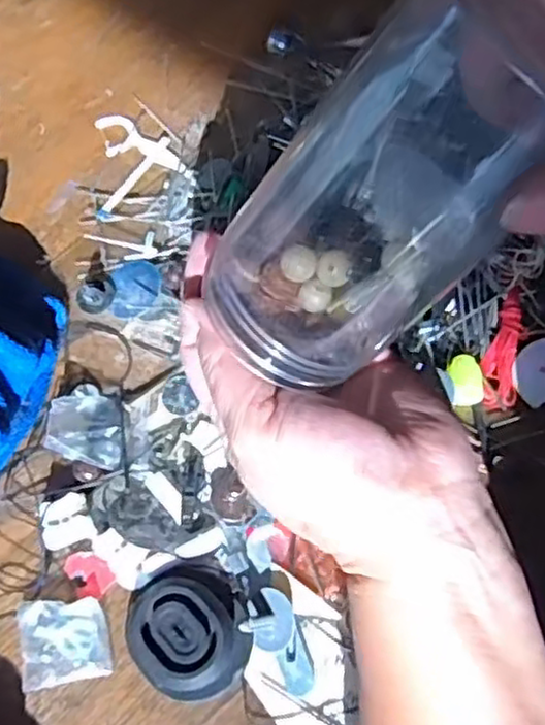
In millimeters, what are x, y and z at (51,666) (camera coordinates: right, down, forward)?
(-86, 121, 302)

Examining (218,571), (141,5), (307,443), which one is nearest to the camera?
(307,443)

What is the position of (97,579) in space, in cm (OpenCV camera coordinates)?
(-7.1, 9.0, 31.6)

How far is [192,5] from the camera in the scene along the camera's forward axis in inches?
17.25

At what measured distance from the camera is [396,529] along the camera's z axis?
0.732ft

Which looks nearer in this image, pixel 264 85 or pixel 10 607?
pixel 10 607

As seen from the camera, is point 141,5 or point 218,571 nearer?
point 218,571

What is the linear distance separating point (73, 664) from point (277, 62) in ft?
1.029

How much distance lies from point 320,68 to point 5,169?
0.567 ft

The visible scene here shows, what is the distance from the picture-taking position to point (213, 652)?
0.285 meters

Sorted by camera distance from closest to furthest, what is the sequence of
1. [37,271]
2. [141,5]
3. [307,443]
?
[307,443] → [37,271] → [141,5]

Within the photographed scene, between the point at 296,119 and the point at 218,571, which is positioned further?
the point at 296,119

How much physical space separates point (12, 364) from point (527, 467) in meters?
0.221

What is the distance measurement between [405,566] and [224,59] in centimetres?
30.7

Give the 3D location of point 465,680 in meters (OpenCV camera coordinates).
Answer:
(0.057, 0.094, 0.213)

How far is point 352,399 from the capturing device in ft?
0.813

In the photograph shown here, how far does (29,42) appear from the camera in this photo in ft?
1.423

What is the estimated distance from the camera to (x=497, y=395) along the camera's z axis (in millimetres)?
328

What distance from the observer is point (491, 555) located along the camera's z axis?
0.229m

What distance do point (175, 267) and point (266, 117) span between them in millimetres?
101

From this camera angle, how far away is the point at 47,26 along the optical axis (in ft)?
1.435

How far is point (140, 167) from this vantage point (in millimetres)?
396

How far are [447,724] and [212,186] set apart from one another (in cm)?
27.0
